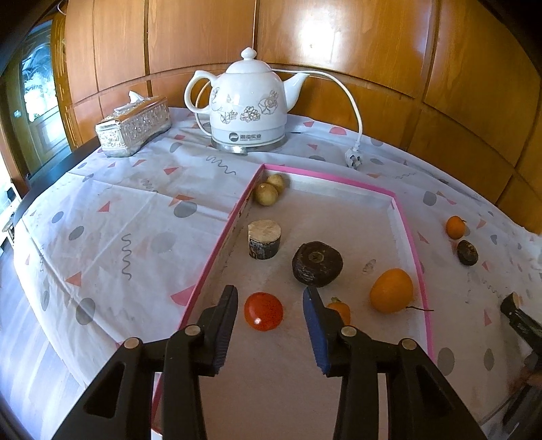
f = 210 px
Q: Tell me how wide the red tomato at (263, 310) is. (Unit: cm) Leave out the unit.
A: 2.8
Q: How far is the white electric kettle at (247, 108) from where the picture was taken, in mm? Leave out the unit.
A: 290
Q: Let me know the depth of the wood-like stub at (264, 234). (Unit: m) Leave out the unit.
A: 0.183
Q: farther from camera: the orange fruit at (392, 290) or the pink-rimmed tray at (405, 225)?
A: pink-rimmed tray
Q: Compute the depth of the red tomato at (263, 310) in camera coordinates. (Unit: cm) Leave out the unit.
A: 13.6
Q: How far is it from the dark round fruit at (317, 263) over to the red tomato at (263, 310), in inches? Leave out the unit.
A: 2.3
